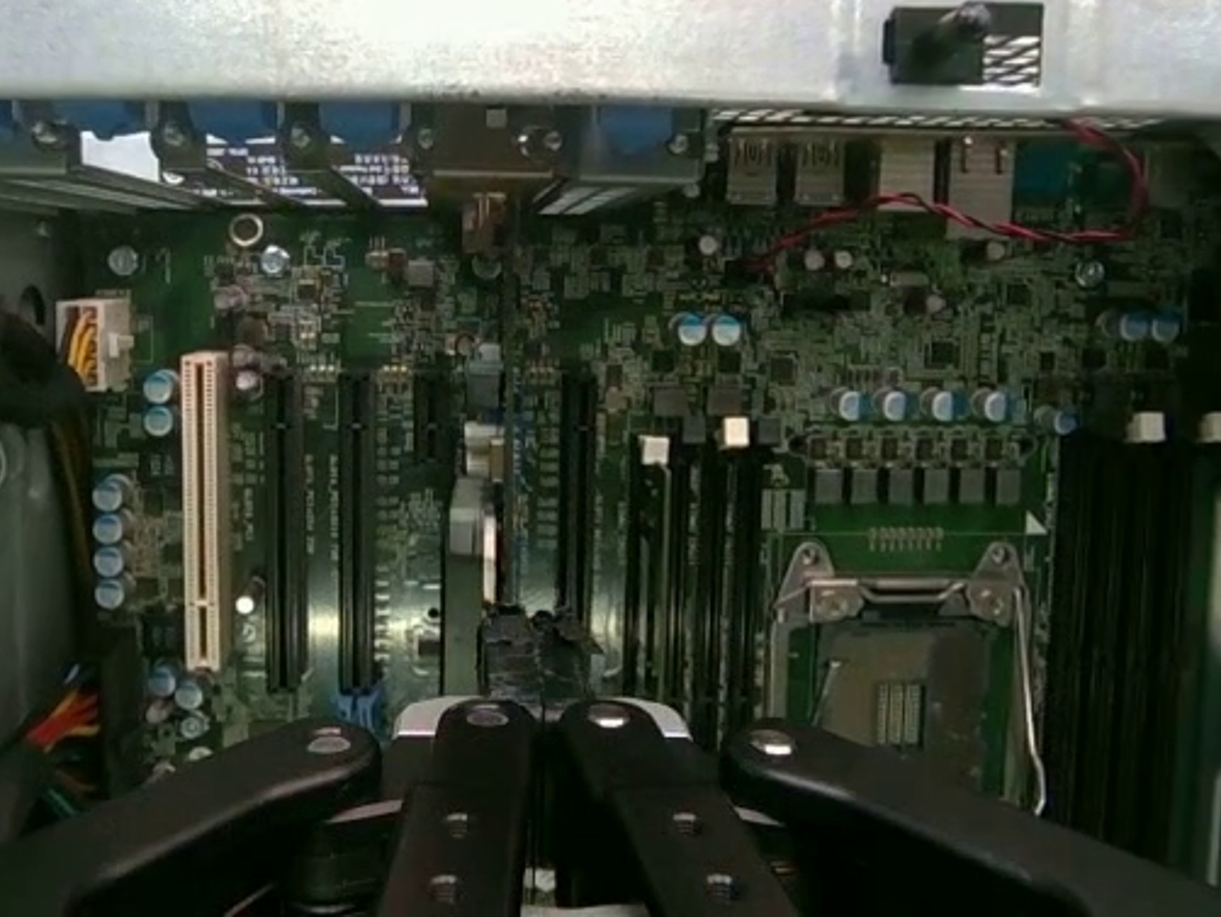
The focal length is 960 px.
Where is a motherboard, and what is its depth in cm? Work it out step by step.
Pixel: (738, 419)
Opposite edges: (96, 463), (1059, 470)
Apparent size = sqrt((1059 - 96)^2 + (470 - 463)^2) = 963 px
Real size: about 27.3 cm
Depth = focal length * real size / apparent size = 960 * 27.3 / 963 = 27.2 cm
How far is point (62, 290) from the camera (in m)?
0.259
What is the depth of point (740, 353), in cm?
26.7
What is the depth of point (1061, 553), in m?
0.273
